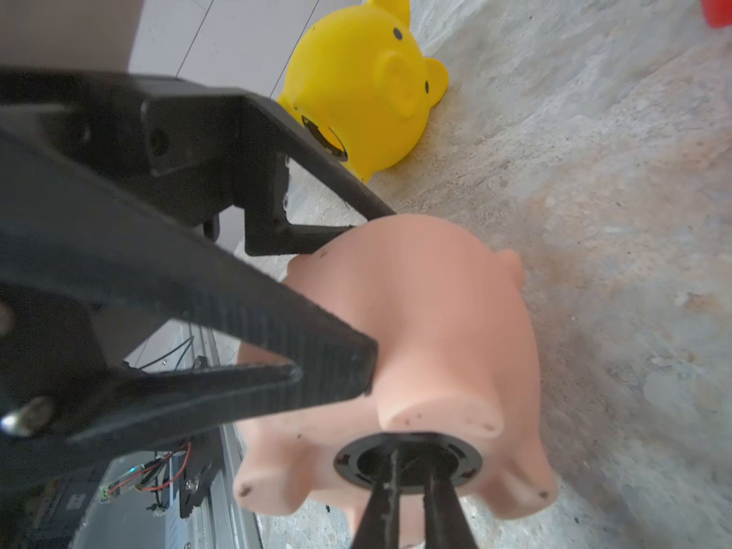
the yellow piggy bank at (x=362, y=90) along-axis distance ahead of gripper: 0.18 m
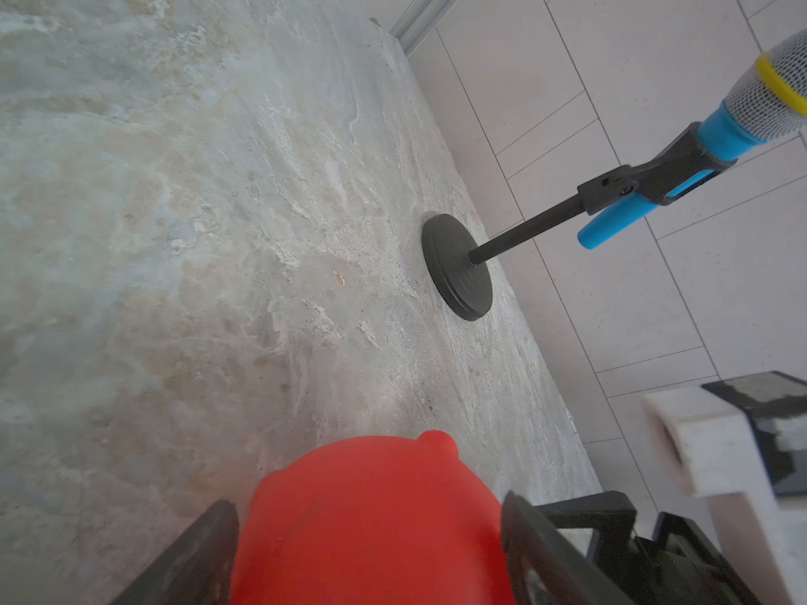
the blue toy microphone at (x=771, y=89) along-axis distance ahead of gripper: 0.17 m
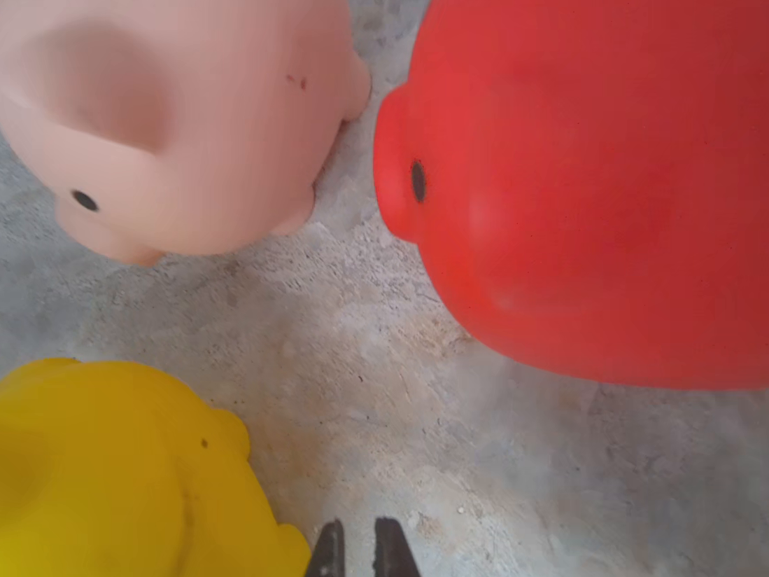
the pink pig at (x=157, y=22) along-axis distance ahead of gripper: 0.06 m
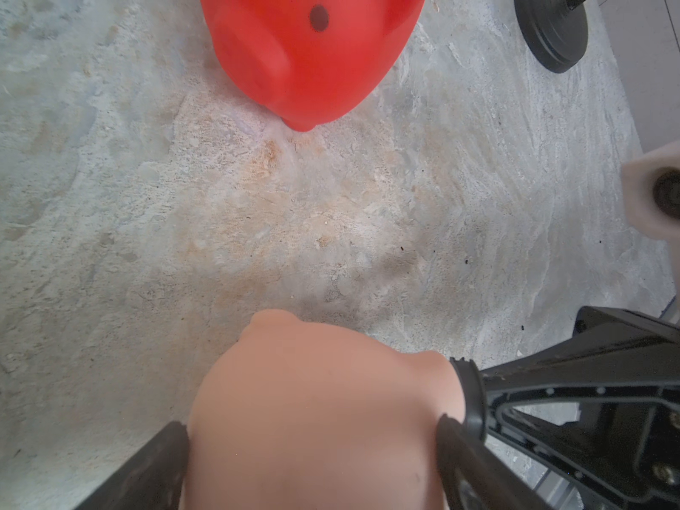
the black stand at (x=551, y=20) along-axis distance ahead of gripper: 0.33 m
